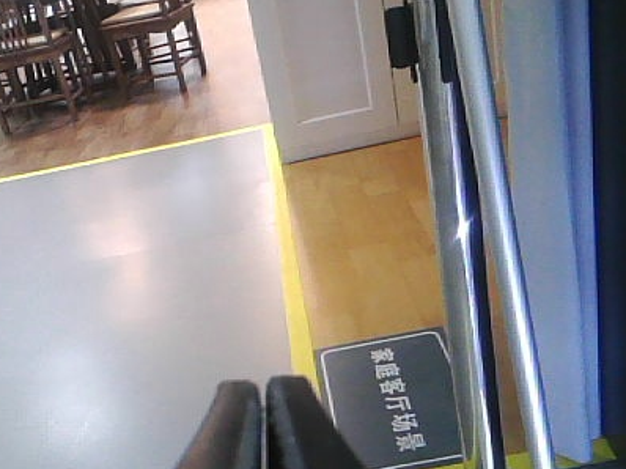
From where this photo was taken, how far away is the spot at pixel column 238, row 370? 1.95 metres
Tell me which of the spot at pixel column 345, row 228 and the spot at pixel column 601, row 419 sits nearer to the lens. The spot at pixel column 601, row 419
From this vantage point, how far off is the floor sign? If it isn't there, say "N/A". 1.62 metres
